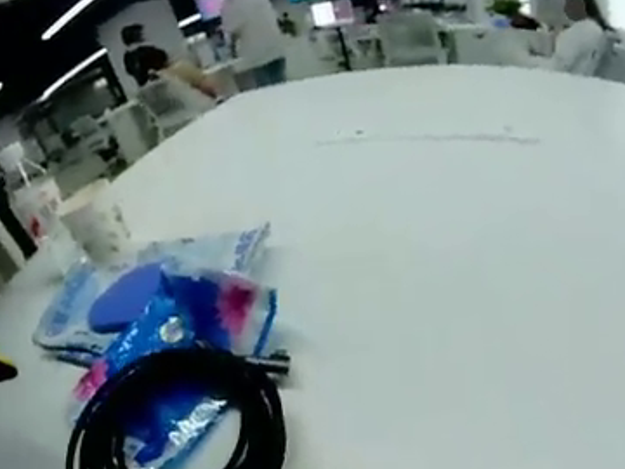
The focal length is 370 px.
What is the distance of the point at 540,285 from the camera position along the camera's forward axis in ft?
0.65

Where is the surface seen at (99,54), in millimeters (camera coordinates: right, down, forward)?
(-2714, -2649, 3980)

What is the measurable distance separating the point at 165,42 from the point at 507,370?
5.07m

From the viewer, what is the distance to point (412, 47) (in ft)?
9.02

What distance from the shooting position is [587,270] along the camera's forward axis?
0.20m

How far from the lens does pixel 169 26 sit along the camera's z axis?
13.112 ft

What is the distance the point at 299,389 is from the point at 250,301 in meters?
0.06

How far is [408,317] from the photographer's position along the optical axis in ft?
0.67

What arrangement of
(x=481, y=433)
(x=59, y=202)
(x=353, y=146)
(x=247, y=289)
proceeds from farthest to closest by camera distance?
(x=353, y=146), (x=59, y=202), (x=247, y=289), (x=481, y=433)

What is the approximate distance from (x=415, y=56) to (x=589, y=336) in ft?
10.30

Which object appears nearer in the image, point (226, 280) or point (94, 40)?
point (226, 280)

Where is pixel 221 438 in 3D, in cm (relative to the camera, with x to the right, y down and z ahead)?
(-4.6, 10.3, 16.2)

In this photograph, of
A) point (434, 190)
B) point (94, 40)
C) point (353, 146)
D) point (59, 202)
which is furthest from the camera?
point (94, 40)

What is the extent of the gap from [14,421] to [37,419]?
0.113 feet

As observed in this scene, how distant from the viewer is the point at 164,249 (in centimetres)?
31.8

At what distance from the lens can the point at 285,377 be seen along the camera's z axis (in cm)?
18.7

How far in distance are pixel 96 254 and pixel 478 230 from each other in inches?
14.12

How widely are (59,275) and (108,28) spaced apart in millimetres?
5088

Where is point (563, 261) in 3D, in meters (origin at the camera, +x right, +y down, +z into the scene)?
(0.174, 0.008, 0.212)

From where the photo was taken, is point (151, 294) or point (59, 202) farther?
point (59, 202)

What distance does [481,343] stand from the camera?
0.582 ft

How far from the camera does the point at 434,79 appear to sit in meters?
0.74
